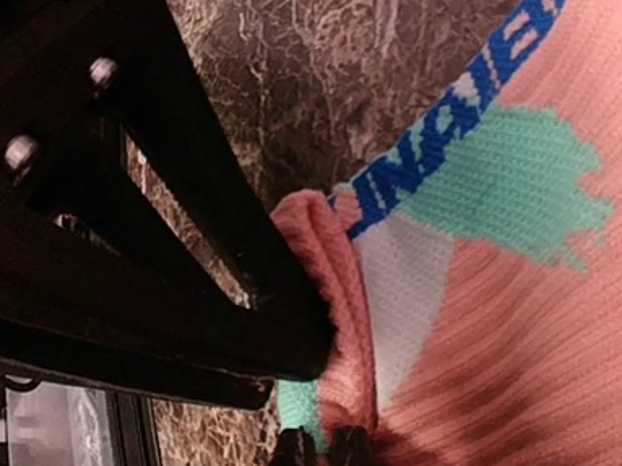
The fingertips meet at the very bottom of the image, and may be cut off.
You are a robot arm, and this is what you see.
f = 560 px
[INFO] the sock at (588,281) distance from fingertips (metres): 0.058
